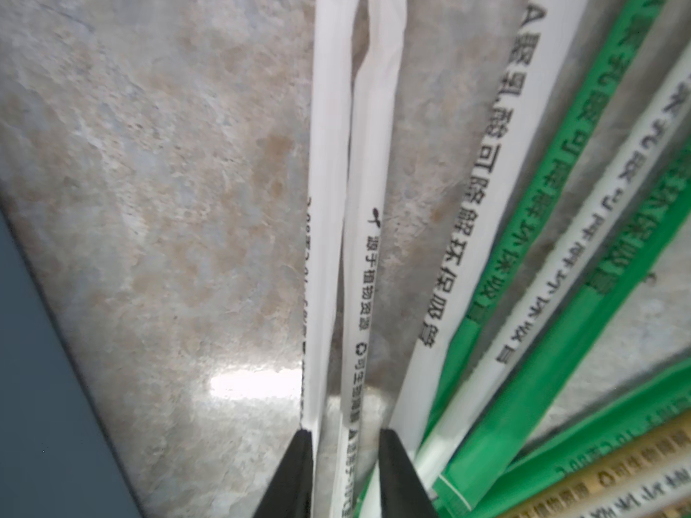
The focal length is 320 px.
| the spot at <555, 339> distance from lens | 8.8 centimetres |
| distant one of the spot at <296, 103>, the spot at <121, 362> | The spot at <121, 362> |
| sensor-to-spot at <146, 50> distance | 9.4 centimetres |
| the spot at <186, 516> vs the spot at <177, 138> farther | The spot at <186, 516> |
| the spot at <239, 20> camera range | 8.8 centimetres |
